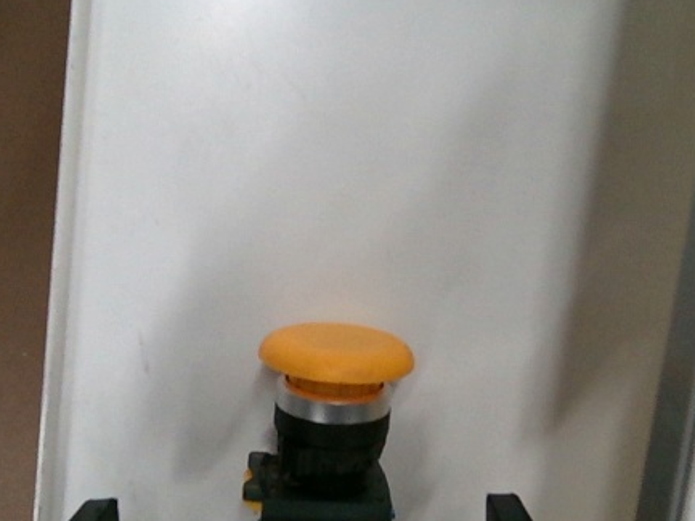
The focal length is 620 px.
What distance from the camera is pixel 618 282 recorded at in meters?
0.182

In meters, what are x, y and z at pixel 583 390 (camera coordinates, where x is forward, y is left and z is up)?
(0.185, -0.071, -0.039)

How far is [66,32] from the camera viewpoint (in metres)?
0.366

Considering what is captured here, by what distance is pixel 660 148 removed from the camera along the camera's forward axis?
0.591 ft

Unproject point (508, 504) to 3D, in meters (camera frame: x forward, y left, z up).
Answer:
(0.138, -0.036, -0.055)

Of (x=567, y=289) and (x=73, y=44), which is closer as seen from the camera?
(x=73, y=44)

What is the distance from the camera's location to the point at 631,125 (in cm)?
17.8

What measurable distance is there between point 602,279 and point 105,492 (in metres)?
0.158

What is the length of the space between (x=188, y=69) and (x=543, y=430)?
5.72 inches

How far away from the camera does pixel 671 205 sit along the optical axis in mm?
182

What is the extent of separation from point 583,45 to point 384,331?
9.7 cm

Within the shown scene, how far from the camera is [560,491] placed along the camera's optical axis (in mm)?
188

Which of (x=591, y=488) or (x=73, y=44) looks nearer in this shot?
(x=73, y=44)

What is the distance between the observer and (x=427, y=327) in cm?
17.9

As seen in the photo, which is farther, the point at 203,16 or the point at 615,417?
the point at 615,417

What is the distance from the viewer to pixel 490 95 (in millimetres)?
174

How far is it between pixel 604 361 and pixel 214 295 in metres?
0.116

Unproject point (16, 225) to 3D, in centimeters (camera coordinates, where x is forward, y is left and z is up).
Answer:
(37.6, 20.1, 2.1)

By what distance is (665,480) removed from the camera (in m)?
0.117

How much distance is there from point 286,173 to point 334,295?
1.44 inches

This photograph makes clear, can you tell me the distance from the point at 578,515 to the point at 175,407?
0.417ft
